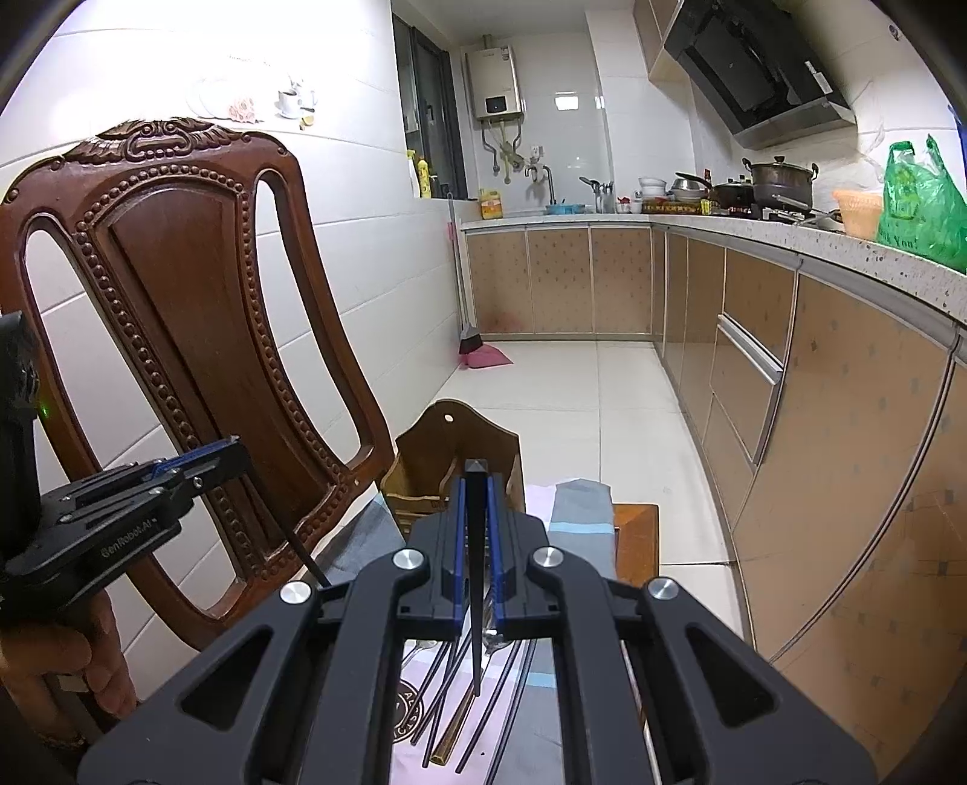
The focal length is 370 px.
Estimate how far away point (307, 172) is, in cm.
86.1
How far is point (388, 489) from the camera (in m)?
0.380
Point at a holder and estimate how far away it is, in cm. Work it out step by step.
Position in the image: (451, 459)
Opposite edges: (384, 477), (520, 446)
Apparent size = √((520 − 384)² + (477 − 446)²) = 139 px
True size ≈ 15.0 cm
Depth = focal length × true size / apparent size = 370 × 15.0 / 139 = 39.9 cm
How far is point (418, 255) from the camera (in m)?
1.565
